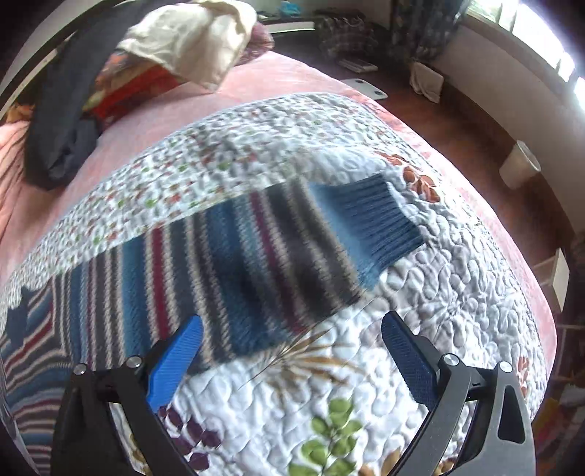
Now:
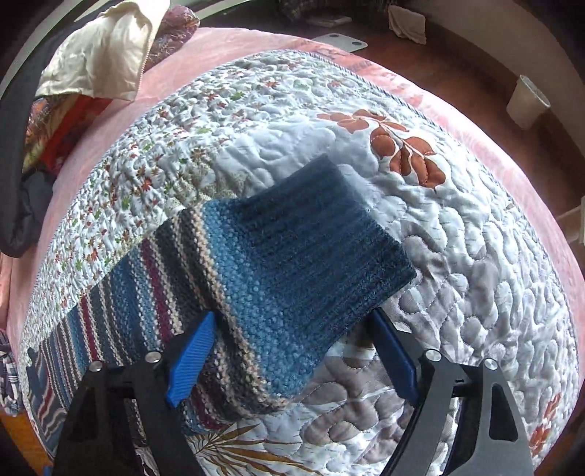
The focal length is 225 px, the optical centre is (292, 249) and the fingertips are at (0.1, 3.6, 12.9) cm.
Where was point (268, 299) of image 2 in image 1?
[351, 238]
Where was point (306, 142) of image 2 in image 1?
[369, 165]
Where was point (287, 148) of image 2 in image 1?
[359, 164]
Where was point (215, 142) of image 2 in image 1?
[312, 147]
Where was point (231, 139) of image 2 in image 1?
[324, 149]
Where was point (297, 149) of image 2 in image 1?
[365, 167]
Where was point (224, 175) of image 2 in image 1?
[319, 169]
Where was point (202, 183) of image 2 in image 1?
[303, 169]
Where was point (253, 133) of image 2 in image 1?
[338, 150]
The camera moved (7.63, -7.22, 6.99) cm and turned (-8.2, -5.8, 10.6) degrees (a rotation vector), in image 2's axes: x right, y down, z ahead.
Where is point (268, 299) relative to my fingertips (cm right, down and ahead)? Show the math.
In image 1: (351, 238)
Lens distortion: small
Corrected for the turn = (351, 238) rotated by (8.2, 5.8, -10.6) degrees = (371, 191)
Shift in y = 191 - 299 = -108 px
Pixels from centre = 191 - 249 = -58 px
Depth = (focal length * move down - pixels from centre * move ahead) / shift = (225 * (-7.22) - (-58) * 6.99) / (-108) = (-1624.5 - (-405.42)) / (-108) = -1219.08 / (-108) = 11.3 cm
Right of the camera = (x - centre x) * depth / focal length = (268 - 292) * 11.3 / 225 = -1.2 cm
Down from the camera = (y - centre y) * depth / focal length = (299 - 249) * 11.3 / 225 = 2.5 cm
From the fingertips = (right, down, depth) - fingertips = (-1.2, 2.5, 11.3) - (0.1, 3.6, 12.9) = (-1.3, -1.1, -1.6) cm
Would closing now pinch that exact spot? maybe
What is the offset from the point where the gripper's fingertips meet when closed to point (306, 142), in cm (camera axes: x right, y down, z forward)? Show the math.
In image 1: (369, 165)
Lens distortion: too large to triangulate
Estimated depth: about 13.5 cm
Right of the camera: about 0.9 cm
Down from the camera: about -7.0 cm
From the fingertips = (right, down, depth) - fingertips = (0.9, -7.0, 13.5) - (0.1, 3.6, 12.9) = (0.8, -10.6, 0.6) cm
Would closing now pinch that exact spot? no
